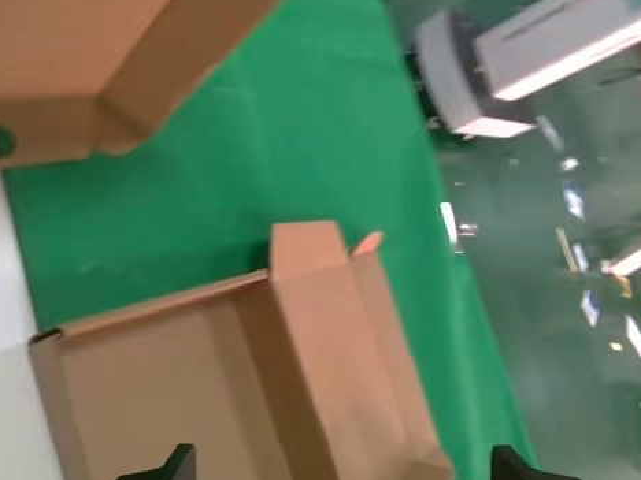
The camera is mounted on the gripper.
**Question:** Can the camera see the paper box right now? (yes/no)
**Answer:** yes

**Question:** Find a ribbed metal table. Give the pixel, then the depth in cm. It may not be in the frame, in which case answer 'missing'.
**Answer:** missing

**Question:** Work out how far the surface at x=36, y=439 is from the camera's viewpoint.
**Answer:** around 33 cm

